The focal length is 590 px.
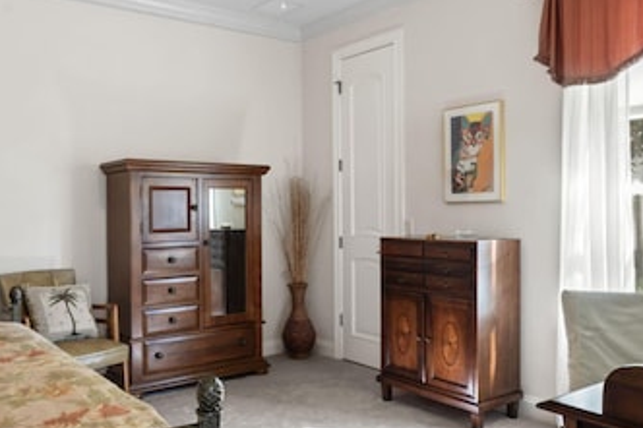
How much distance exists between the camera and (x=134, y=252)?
3.87 m

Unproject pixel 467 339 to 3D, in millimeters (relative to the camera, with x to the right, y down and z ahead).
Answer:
(818, 701, 3359)

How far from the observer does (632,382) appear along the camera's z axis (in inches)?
47.6

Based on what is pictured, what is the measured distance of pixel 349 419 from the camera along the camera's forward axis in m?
3.48

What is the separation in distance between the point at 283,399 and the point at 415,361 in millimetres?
893

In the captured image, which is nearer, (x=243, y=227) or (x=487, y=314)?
(x=487, y=314)

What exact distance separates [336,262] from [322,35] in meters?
1.94

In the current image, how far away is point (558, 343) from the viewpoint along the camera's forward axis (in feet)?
11.0

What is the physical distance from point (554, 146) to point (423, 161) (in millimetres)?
1010

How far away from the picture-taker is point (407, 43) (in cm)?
424

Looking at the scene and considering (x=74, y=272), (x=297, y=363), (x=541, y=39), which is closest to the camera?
(x=541, y=39)

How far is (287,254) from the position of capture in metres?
5.05

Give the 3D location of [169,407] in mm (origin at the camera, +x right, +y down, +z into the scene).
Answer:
(-950, 1200, 3701)

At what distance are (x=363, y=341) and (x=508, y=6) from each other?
265 centimetres

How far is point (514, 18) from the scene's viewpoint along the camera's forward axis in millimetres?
3538

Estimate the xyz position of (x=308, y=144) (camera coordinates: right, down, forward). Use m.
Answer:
(-0.11, -0.63, 5.19)

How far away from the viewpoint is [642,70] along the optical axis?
304cm

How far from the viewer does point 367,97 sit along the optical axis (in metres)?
4.60

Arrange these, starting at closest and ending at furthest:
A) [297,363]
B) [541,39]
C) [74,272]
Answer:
[541,39], [74,272], [297,363]

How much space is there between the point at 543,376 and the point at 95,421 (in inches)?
108

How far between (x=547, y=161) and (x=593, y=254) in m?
0.59

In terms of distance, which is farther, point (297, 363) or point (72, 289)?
point (297, 363)

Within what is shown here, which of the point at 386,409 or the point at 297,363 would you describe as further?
the point at 297,363
